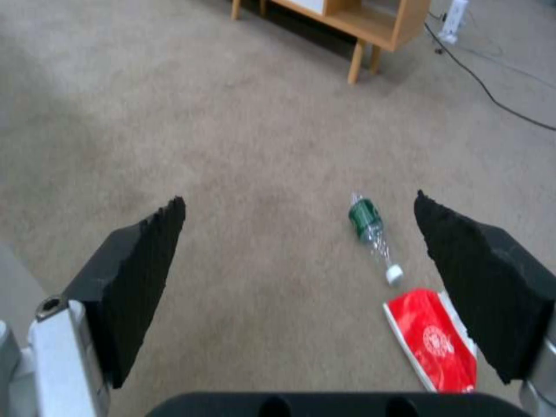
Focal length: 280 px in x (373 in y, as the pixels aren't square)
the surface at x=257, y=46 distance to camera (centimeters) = 129
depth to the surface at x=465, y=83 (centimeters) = 126
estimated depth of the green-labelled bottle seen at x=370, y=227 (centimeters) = 61
